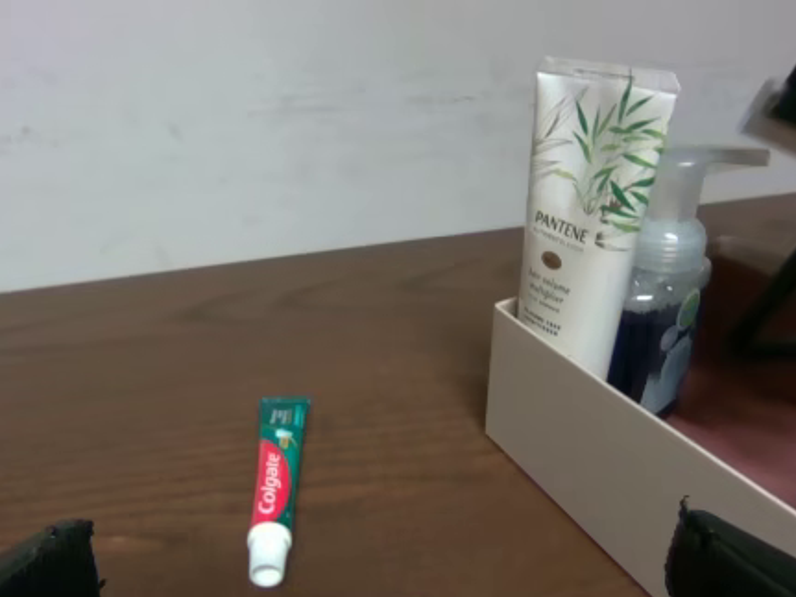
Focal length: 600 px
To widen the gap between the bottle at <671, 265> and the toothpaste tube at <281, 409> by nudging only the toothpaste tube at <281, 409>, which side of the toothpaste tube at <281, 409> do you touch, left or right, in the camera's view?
right
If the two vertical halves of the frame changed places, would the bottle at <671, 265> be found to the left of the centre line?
yes
